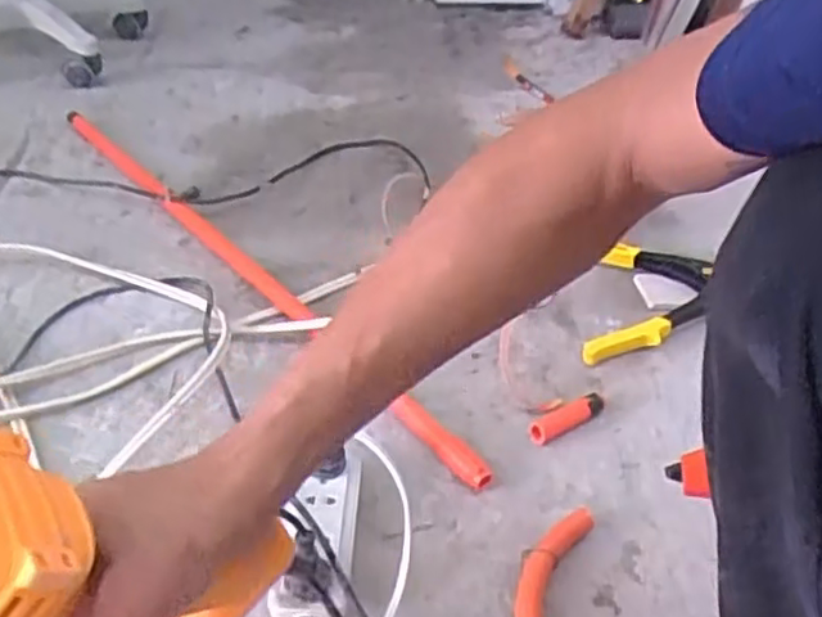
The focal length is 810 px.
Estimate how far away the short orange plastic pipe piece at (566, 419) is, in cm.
76.0
